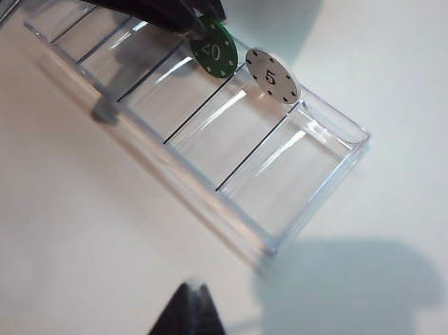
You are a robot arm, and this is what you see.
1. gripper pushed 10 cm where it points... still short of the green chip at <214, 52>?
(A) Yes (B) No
(A)
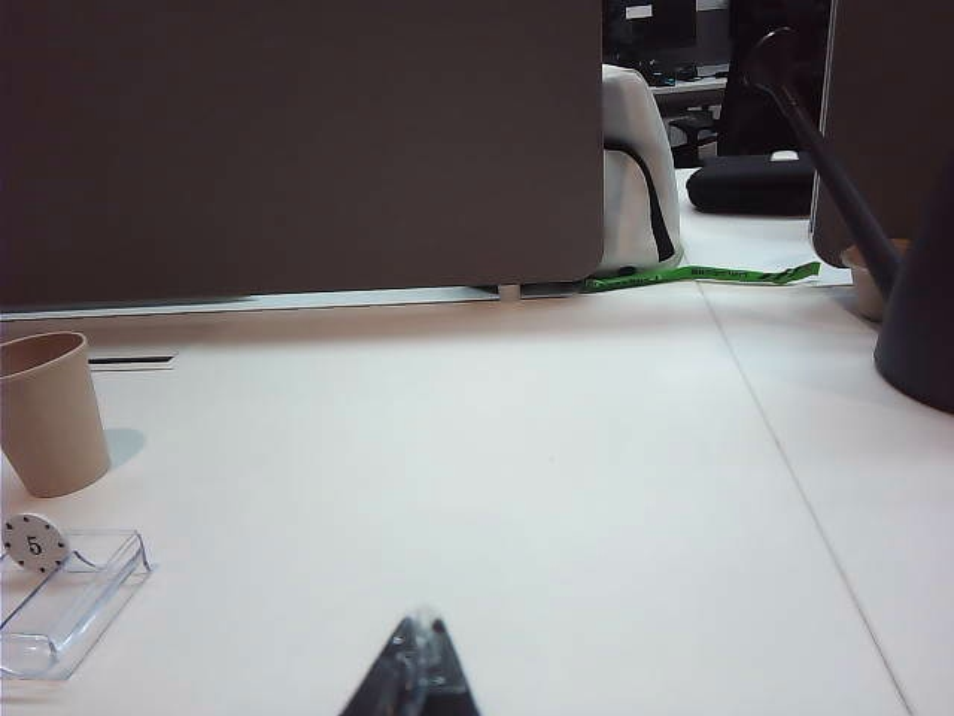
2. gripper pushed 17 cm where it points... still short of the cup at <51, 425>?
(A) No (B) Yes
(B)
